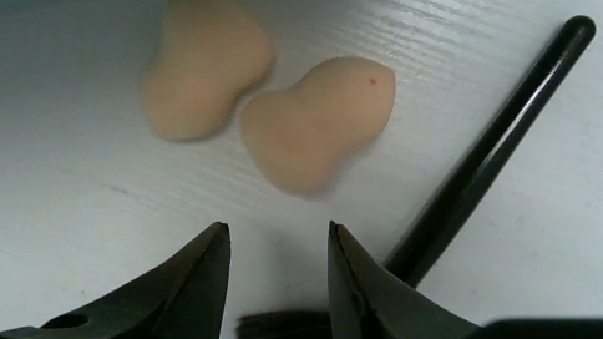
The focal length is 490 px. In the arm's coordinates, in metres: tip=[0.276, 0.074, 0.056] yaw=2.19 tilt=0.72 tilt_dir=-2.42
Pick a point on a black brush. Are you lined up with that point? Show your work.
Black brush: pixel (485, 156)
Where the gripper would land if lowered straight down: (293, 203)
Gap right in the picture: about 0.070 m
Gap up in the picture: about 0.021 m
Picture right, in the arm's axes = (cos(yaw), sin(yaw)) = (cos(2.19), sin(2.19)) = (-0.580, 0.814)
Picture up, in the arm's axes = (-sin(yaw), cos(yaw)) = (-0.814, -0.580)
Move = gap right * picture right + gap up * picture up = 0.070 * (-0.580, 0.814) + 0.021 * (-0.814, -0.580) = (-0.058, 0.045) m
New position = tip + move = (0.276, 0.074) + (-0.058, 0.045) = (0.218, 0.119) m
Length of the move = sqrt((-0.058)^2 + 0.045^2) = 0.073 m
Lined up (within 0.02 m)? 0.073 >= 0.02, so no
